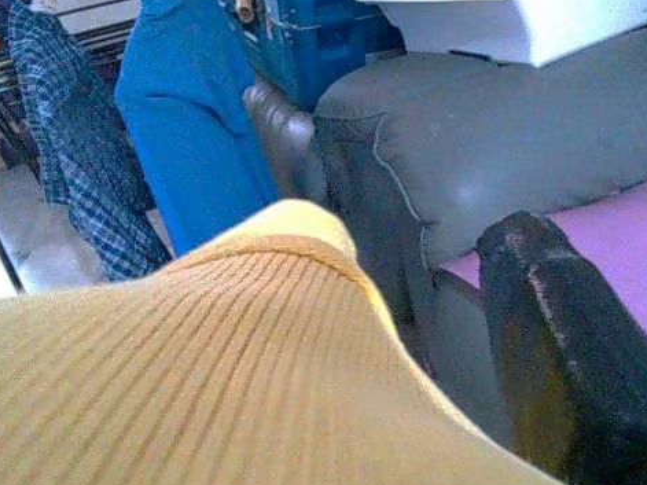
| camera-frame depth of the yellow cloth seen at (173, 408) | 3 in |
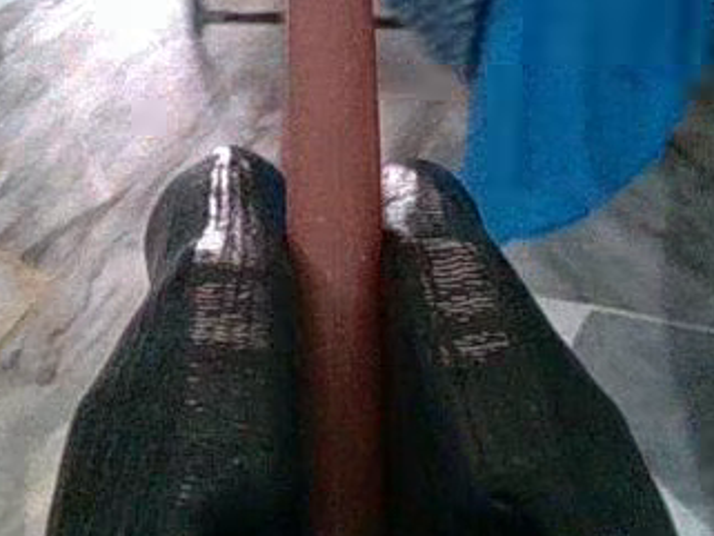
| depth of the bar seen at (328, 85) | 3 in |
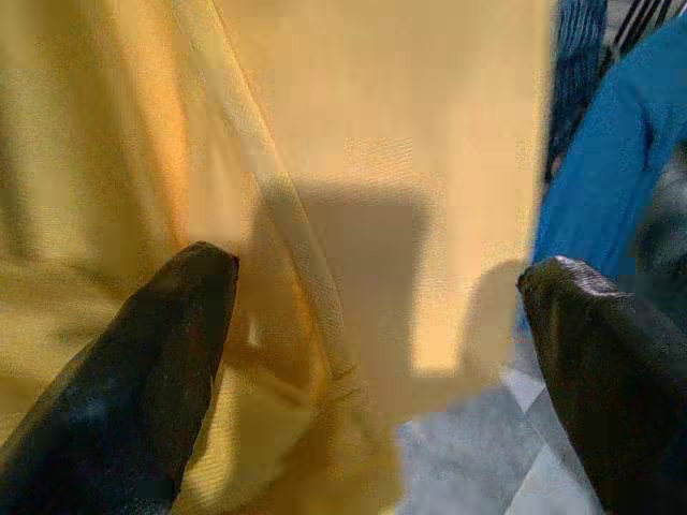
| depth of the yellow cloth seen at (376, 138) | 4 in |
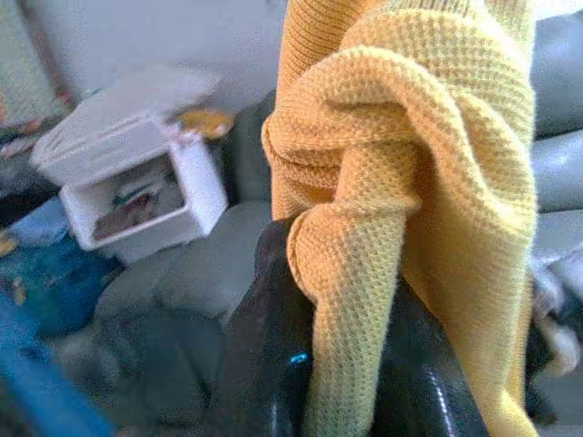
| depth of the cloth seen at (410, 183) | 2 in |
